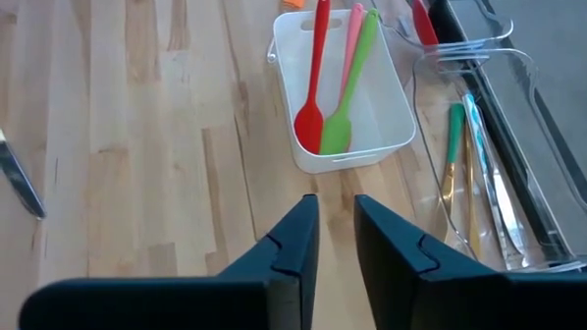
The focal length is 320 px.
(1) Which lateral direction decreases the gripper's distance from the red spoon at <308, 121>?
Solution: Left.
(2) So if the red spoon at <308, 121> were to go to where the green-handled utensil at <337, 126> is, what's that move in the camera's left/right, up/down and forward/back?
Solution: 3.6 centimeters right, 0.6 centimeters down, 0.0 centimeters forward.
